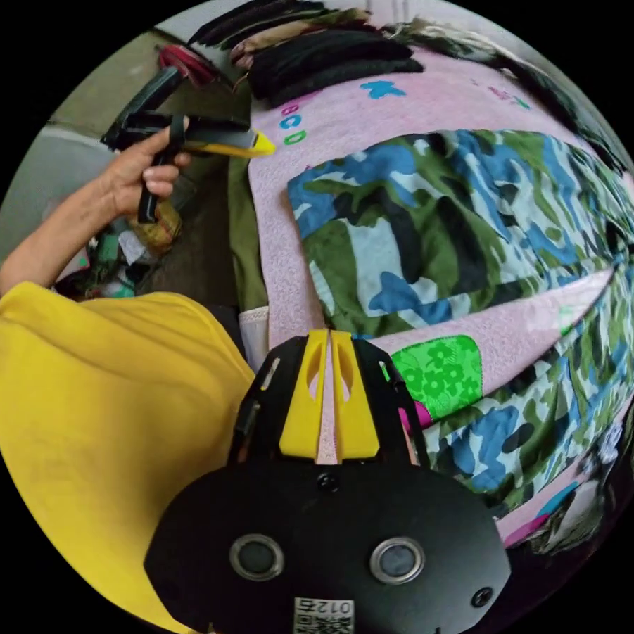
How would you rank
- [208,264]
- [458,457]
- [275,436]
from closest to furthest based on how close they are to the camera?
[275,436] < [458,457] < [208,264]

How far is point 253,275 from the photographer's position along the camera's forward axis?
281 mm

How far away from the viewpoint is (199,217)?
59.39 inches

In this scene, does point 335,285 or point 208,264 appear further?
point 208,264

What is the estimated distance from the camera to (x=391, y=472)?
0.042m

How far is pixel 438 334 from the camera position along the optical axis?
0.188m

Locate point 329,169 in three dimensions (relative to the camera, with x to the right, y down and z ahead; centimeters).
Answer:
(1.5, -20.5, 23.0)

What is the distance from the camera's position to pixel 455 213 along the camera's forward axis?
0.186 metres

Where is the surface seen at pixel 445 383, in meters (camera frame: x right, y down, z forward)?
(0.148, 0.074, 0.188)

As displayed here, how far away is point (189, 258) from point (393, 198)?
5.985 ft

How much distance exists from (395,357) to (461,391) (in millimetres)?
94

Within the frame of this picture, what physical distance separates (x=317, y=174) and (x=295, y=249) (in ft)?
0.371

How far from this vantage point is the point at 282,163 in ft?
0.886

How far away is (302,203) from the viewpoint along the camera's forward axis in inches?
9.67

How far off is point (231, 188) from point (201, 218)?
1.612 metres

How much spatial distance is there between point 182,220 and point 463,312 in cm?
228.6

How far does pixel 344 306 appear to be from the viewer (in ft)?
0.723

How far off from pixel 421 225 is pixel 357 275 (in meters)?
0.101

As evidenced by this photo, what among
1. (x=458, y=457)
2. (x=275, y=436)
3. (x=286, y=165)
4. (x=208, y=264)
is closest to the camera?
(x=275, y=436)

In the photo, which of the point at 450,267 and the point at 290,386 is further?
the point at 450,267

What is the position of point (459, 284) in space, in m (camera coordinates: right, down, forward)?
(0.154, -0.037, 0.178)

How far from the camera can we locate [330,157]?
0.806 ft

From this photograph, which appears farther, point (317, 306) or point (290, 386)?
point (317, 306)
